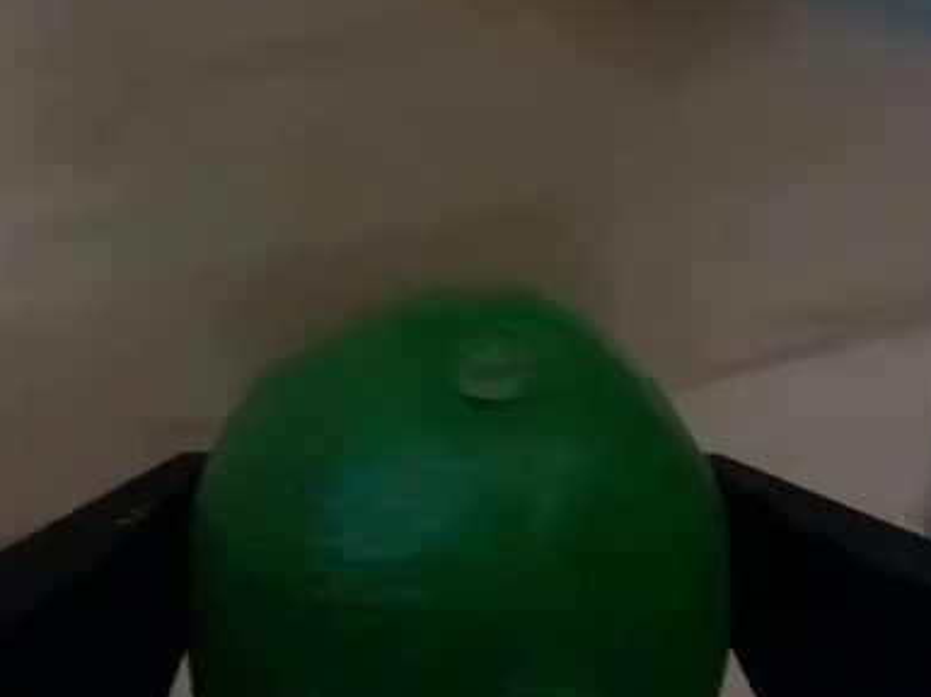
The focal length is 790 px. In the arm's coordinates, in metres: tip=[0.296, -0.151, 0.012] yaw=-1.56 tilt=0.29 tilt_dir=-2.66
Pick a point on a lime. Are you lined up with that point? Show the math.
Lime: pixel (460, 550)
Spot straight below the gripper: (460, 493)
Offset right in the image ≈ -0.007 m
Offset up in the image ≈ 0.020 m, ignoring height (the point only appears below the landing spot because of the viewpoint)
Image right, in the arm's axes = (cos(yaw), sin(yaw)) = (cos(-1.56), sin(-1.56)) = (0.011, -1.000)
Image up, in the arm's axes = (-sin(yaw), cos(yaw)) = (1.000, 0.011)
Move = offset right × image right + offset up × image up = -0.007 × (0.011, -1.000) + 0.020 × (1.000, 0.011) = (0.020, 0.007) m
New position = tip + move = (0.296, -0.151) + (0.020, 0.007) = (0.316, -0.144) m
Distance to move = √(0.020² + 0.007²) = 0.021 m
Lined up (within 0.02 m)? 0.021 ≥ 0.02, so no
